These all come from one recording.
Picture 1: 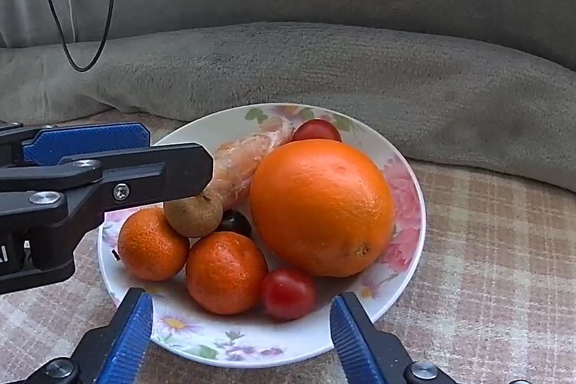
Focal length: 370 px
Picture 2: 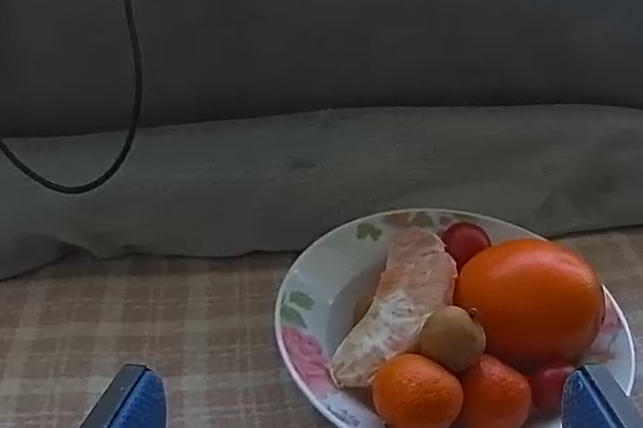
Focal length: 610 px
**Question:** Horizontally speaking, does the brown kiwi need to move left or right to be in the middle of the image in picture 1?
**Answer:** Right.

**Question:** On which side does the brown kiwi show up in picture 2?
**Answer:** Right.

